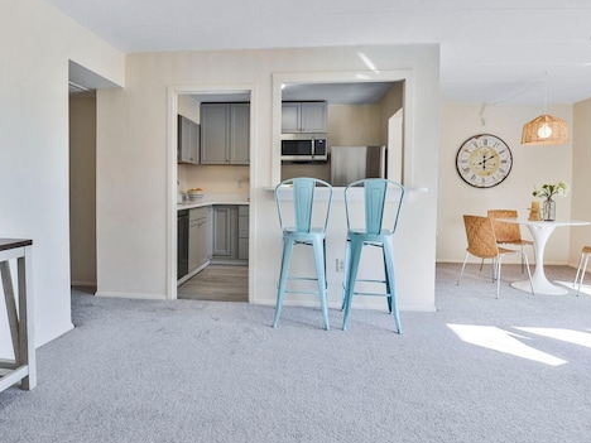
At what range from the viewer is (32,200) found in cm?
244

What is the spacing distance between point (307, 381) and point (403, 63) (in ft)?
9.16

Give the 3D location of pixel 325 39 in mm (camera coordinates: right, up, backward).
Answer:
(255, 1607, -3240)

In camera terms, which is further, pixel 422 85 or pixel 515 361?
pixel 422 85

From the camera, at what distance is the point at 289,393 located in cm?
206

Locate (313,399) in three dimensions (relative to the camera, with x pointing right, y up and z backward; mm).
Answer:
(90, -928, -2006)

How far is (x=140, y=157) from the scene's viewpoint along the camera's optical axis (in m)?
3.57

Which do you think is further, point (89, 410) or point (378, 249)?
point (378, 249)

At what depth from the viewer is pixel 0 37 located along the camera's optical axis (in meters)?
2.12

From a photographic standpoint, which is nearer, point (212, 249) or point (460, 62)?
point (460, 62)

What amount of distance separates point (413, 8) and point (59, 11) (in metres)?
2.60

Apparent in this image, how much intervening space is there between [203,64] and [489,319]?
11.4 feet

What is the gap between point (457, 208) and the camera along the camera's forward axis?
19.5 ft

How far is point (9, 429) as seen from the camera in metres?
1.65

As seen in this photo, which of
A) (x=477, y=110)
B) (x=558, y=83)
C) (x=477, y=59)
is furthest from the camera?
(x=477, y=110)

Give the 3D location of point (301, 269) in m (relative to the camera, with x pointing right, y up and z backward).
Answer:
(0.05, -0.45, -3.61)

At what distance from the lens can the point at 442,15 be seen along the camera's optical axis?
2.79 m

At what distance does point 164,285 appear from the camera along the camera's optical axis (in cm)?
368

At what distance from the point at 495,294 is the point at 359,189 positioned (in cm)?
200

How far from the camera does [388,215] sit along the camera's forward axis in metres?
3.54

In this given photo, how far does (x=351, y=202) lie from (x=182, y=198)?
9.53 feet

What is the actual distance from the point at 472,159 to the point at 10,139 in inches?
229

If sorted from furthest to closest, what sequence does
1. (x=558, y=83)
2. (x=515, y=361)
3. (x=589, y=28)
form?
(x=558, y=83), (x=589, y=28), (x=515, y=361)
